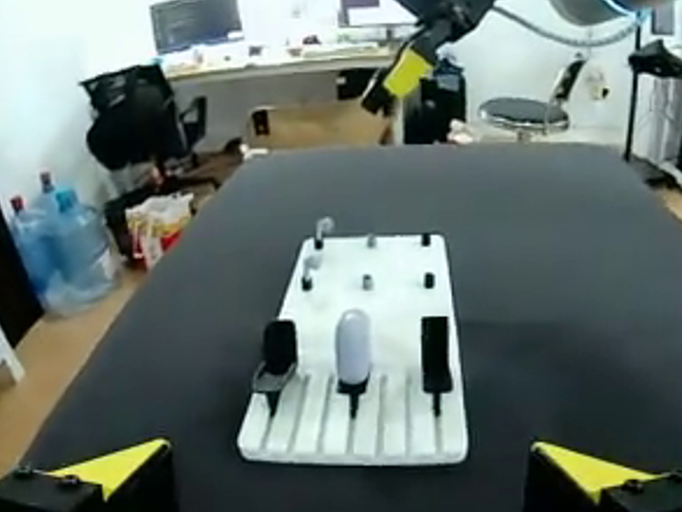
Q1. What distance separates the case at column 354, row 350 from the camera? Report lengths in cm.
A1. about 33.5 centimetres

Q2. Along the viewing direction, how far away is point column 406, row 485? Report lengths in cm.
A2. about 28.9 centimetres

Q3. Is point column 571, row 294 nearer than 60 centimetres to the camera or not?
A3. yes

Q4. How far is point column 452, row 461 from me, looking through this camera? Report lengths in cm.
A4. about 29.8 centimetres

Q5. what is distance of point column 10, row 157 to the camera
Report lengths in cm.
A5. about 188.7 centimetres

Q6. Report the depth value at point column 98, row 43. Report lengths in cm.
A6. about 240.8 centimetres

